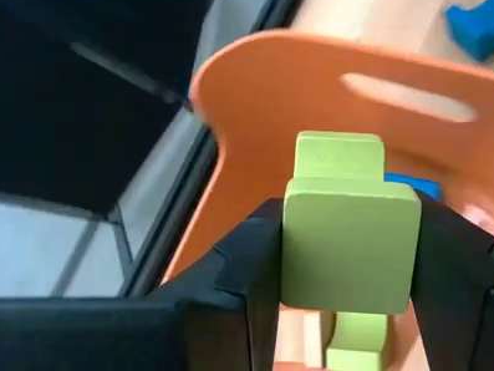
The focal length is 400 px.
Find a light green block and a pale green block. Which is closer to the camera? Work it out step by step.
Light green block: at (356, 350), depth ≈ 20.6 cm
Pale green block: at (350, 217), depth ≈ 8.5 cm
Compare the depths: 8.5 < 20.6
Answer: pale green block
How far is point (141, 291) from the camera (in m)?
0.30
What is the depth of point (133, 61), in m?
1.30
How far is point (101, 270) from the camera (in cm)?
146.4
